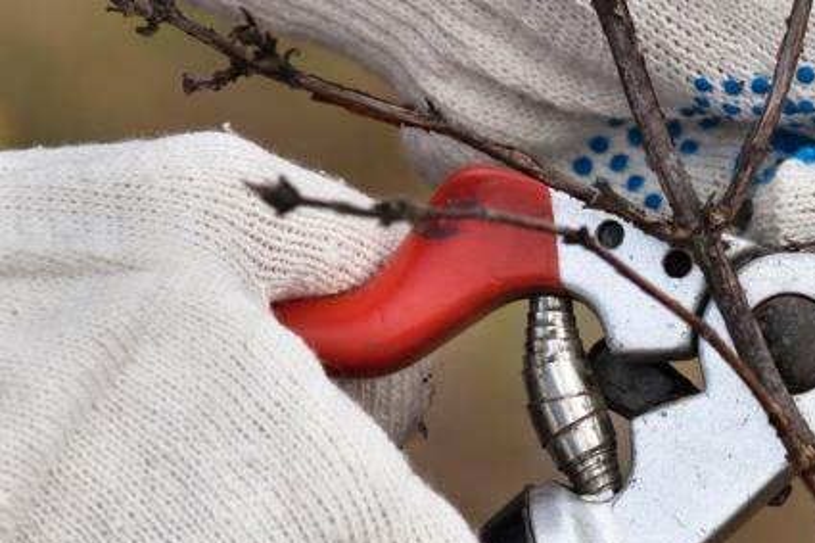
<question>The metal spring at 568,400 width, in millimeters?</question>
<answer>11</answer>
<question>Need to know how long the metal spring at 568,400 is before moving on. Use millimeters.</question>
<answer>32</answer>
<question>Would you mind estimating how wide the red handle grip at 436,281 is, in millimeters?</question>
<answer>16</answer>
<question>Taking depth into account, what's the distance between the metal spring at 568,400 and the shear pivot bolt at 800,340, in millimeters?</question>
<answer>38</answer>
